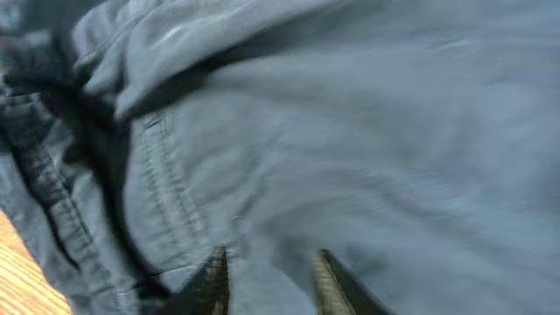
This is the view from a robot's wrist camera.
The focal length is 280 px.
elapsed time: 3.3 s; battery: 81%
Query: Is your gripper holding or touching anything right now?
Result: My gripper's tips are right over the dark fabric, but I can't tell whether they're touching it.
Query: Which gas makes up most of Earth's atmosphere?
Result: Nitrogen
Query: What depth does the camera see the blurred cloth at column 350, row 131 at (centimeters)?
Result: 12.8 centimeters
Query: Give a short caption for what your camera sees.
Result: Rumpled dark garment beneath a gripper
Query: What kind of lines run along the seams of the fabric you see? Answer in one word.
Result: Stitching
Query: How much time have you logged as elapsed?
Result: The elapsed time is 3.3 s.
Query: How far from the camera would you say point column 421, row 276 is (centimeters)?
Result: 12.2 centimeters
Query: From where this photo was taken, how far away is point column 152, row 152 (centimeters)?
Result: 17.0 centimeters
